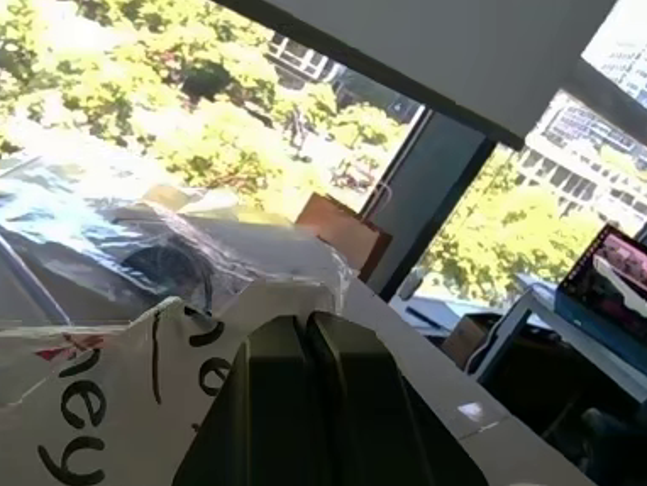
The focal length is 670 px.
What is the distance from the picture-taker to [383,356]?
3.18 inches

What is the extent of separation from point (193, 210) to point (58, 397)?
61.3cm

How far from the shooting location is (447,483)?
0.066 metres

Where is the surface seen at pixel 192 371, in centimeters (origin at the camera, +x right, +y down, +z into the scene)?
(-2.2, 2.2, 11.0)

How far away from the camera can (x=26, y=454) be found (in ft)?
0.330

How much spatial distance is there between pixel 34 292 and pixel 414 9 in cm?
70.8

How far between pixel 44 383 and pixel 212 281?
453mm

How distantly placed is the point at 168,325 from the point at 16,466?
0.034 m

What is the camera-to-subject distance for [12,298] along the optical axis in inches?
15.09

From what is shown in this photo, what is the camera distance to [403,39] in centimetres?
96.6

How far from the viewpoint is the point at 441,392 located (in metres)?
0.765

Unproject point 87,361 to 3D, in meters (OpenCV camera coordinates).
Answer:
(-0.040, 0.020, 0.107)

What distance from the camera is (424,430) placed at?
0.234 ft

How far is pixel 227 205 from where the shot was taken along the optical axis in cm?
79.2

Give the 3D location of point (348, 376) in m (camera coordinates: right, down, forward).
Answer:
(0.003, 0.015, 0.075)

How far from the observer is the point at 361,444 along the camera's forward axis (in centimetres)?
6.7

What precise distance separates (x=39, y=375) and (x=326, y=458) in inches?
2.65
